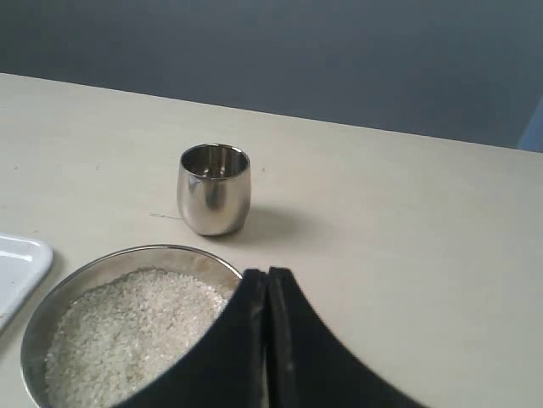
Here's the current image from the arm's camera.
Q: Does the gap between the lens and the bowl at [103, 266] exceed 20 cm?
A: Yes
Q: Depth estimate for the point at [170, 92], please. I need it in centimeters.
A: 91.0 cm
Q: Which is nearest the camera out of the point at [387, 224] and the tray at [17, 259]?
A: The tray at [17, 259]
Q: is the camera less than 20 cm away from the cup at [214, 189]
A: No
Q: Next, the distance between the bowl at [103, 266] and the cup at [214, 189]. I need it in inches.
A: 4.7 in
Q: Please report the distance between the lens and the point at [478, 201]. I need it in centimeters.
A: 52.5 cm
